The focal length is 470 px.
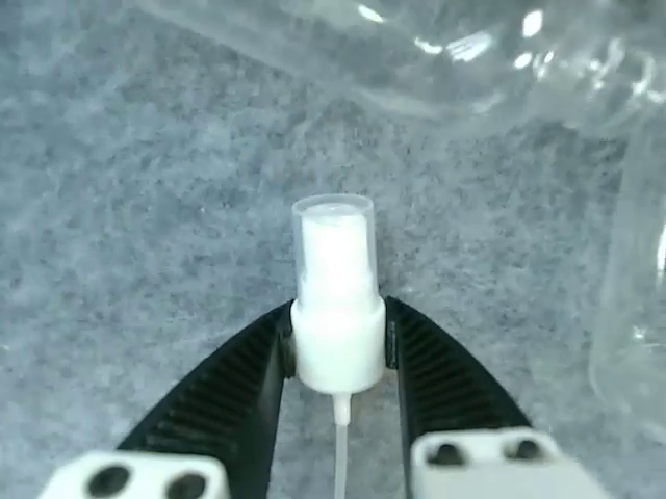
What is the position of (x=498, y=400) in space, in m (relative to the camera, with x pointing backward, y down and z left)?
(-0.089, 0.029, -0.031)

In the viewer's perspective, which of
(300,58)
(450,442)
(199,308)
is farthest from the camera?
(199,308)

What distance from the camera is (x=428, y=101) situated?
10.2cm

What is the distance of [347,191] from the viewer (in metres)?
0.110

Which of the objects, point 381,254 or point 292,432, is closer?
point 381,254

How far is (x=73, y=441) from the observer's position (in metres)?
0.144

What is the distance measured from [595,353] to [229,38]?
4.70 inches

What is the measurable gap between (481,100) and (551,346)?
2.67 inches

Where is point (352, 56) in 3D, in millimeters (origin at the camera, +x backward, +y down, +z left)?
(-99, -41, -4)

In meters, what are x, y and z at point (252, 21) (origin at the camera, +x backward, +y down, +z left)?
(-0.097, -0.047, 0.017)

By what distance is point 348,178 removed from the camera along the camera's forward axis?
0.109 metres

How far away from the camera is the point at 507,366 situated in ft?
0.421

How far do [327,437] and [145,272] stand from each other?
7.1 cm

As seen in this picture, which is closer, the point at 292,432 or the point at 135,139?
the point at 135,139

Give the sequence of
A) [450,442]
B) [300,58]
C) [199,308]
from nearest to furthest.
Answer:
[450,442]
[300,58]
[199,308]

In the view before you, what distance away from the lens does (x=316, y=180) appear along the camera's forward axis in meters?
0.110

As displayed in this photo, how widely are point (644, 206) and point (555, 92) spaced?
1.39 inches

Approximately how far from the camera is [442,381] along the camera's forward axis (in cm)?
9.6

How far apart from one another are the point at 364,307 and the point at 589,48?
73mm

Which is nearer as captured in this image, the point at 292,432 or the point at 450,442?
the point at 450,442

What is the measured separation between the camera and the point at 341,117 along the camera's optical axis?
0.341 ft

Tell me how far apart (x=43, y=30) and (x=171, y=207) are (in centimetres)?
4.5

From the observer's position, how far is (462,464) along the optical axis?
0.075 meters
